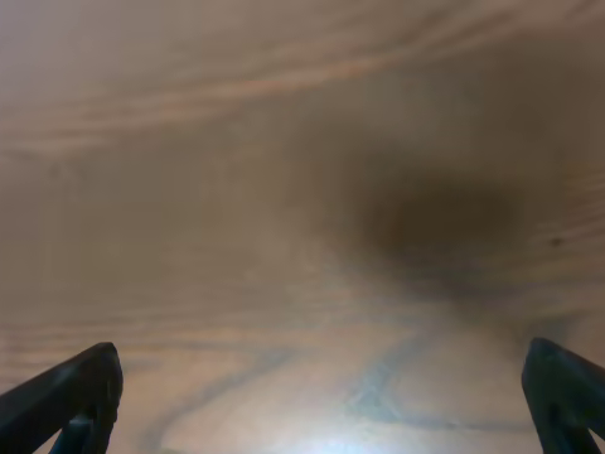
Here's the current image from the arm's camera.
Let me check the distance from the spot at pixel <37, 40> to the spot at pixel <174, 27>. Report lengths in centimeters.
Approximately 15.0 centimeters.
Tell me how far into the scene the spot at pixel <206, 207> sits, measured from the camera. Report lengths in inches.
Roughly 11.5 inches.
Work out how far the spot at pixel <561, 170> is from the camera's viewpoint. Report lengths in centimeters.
The camera is 23.1 centimeters from the spot at pixel <561, 170>.
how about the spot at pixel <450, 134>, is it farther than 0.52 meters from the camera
no
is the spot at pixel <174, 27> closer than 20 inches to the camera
yes
